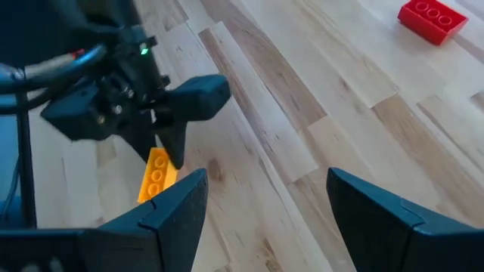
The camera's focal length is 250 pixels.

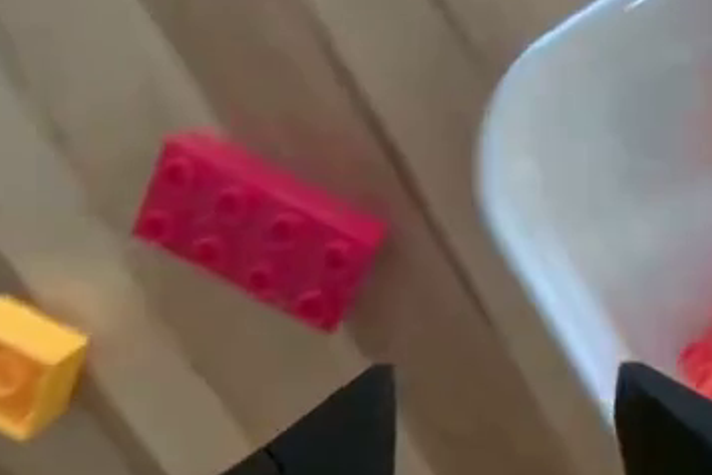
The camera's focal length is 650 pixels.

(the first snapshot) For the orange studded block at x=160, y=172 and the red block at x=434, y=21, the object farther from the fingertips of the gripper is the red block.
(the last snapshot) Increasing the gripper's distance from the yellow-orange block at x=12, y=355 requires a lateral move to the right.
